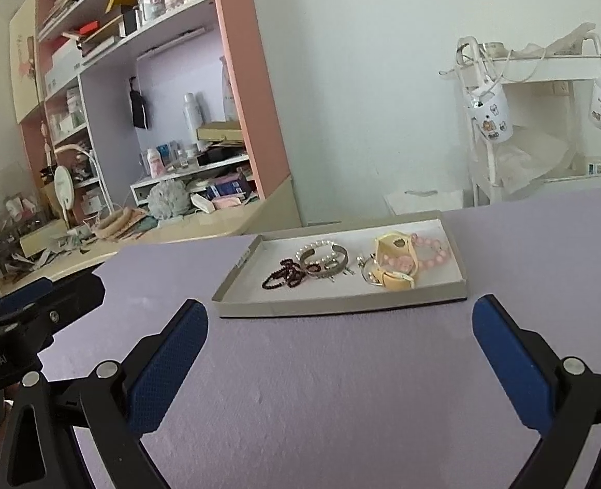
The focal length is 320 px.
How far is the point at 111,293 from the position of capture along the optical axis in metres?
0.53

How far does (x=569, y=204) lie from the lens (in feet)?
1.28

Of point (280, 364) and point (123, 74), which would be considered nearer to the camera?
point (280, 364)

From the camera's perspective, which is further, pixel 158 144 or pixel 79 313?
pixel 158 144

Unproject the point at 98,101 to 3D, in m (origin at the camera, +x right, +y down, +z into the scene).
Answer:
(-0.753, -0.479, 0.904)

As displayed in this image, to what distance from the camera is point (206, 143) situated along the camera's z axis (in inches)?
36.31

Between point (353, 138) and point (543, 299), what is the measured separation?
0.80m

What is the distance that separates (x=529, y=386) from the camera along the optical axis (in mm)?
61

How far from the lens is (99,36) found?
0.77 metres

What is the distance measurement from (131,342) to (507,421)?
0.43 metres

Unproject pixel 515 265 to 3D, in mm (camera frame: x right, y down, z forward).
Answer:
(256, 32, 321)

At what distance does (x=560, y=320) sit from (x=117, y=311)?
1.979 feet

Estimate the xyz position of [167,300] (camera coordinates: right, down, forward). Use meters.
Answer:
(-0.208, 0.090, 0.463)

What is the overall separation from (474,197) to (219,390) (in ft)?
2.93

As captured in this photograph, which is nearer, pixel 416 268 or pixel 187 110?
pixel 416 268

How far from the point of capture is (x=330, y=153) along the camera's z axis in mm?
993

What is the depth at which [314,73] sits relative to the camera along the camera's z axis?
88.1 centimetres

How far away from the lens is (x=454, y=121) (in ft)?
2.75

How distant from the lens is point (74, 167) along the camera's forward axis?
1.00 metres

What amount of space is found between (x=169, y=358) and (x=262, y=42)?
103.1cm

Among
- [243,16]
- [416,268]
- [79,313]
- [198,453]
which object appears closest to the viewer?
[79,313]

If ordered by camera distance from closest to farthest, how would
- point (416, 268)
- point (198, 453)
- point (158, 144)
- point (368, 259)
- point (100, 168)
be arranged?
point (198, 453)
point (416, 268)
point (368, 259)
point (100, 168)
point (158, 144)

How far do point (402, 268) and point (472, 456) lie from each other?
0.24 meters
